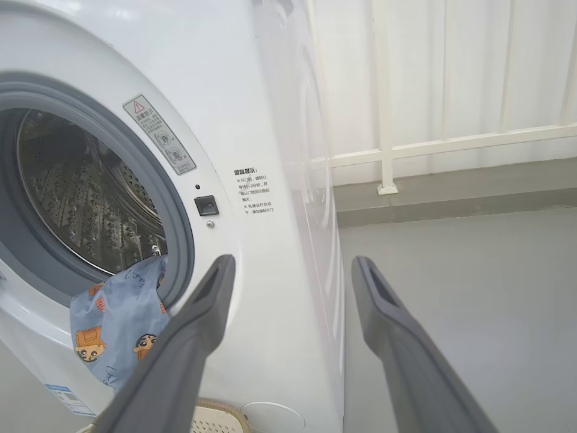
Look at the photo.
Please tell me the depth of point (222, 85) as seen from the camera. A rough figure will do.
24 centimeters
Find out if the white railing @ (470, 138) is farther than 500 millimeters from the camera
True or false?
true
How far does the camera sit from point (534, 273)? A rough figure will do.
73 centimeters
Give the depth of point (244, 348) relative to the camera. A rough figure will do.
38 centimeters
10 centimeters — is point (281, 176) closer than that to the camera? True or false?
false
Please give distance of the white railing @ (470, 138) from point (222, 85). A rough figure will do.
111 centimeters
